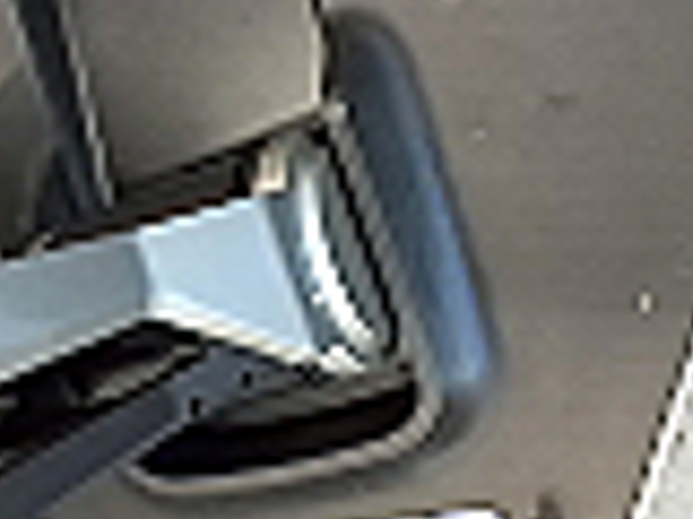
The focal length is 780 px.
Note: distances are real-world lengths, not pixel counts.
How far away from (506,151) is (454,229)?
4.5cm

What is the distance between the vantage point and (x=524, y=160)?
38.1cm

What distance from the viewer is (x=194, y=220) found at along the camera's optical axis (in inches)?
11.51

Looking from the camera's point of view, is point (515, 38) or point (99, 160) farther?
point (99, 160)

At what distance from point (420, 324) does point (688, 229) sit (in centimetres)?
13.1

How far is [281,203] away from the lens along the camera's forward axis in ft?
1.107

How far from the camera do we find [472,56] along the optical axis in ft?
1.271

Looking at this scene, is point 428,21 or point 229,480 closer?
point 428,21

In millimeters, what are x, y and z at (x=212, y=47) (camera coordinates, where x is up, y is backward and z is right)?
(128, -481, -81)

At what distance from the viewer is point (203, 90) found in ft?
1.586

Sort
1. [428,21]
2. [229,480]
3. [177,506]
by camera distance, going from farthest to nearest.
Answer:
[177,506] > [229,480] > [428,21]

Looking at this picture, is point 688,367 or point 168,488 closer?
point 688,367

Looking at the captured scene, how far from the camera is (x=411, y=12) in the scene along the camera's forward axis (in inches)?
15.60

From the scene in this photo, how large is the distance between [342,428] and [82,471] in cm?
19.7

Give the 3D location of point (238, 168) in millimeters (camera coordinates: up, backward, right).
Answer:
(41, -361, -49)

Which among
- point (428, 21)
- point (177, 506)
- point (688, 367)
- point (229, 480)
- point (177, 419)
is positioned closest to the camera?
point (177, 419)

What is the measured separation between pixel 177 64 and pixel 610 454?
338mm

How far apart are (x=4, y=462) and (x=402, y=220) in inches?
8.44

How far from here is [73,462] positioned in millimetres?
240

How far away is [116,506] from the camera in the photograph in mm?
506

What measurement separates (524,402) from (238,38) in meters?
0.267

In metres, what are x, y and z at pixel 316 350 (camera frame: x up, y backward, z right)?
(-0.040, -0.337, -0.013)

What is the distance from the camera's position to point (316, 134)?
38.2cm
